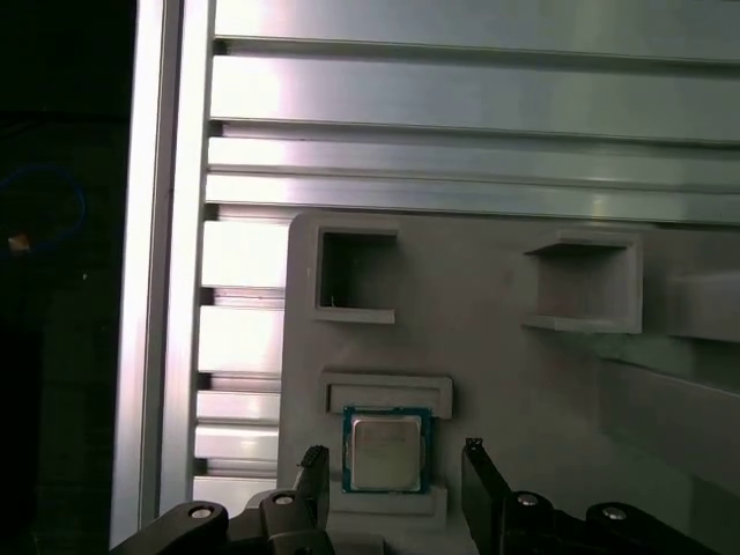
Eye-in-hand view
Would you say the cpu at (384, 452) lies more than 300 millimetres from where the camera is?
no
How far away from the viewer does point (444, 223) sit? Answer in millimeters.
211 millimetres
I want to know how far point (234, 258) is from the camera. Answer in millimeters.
216 millimetres
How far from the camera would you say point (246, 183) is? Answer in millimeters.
217 millimetres
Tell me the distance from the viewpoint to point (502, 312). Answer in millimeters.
210 millimetres
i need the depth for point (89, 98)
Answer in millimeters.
1068 millimetres
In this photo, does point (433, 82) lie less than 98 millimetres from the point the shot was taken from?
no
